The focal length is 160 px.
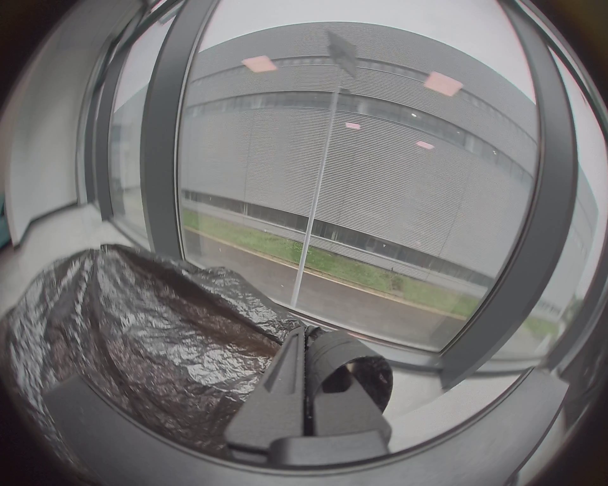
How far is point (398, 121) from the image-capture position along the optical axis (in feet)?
1.082

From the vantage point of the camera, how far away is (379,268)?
0.484 m

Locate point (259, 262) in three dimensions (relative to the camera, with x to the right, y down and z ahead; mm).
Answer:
(-171, 70, 616)

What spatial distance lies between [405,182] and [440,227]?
0.168 meters

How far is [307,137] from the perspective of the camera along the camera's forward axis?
412 mm

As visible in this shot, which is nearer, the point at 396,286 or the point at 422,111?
the point at 422,111

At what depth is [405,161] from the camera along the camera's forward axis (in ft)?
1.185

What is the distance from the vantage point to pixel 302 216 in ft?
1.637

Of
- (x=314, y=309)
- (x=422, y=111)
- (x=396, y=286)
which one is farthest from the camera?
(x=314, y=309)

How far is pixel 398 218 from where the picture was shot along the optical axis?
41.6cm

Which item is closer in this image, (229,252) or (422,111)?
(422,111)

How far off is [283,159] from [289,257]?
0.322 metres

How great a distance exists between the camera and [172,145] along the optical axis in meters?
0.525

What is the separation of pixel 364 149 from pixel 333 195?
152mm

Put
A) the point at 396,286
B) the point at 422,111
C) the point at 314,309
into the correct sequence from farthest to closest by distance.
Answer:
the point at 314,309 > the point at 396,286 > the point at 422,111

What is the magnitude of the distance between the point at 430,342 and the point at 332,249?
0.601m

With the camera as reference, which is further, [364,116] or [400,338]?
[400,338]

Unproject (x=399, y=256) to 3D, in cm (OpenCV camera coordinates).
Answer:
(28.9, 3.8, 45.2)

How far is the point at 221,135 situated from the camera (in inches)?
18.75

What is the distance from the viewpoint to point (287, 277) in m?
0.602

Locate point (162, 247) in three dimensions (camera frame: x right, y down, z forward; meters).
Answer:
(-0.710, 0.018, 0.662)

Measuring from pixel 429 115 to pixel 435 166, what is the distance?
0.144m

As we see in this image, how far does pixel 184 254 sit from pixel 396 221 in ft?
3.214
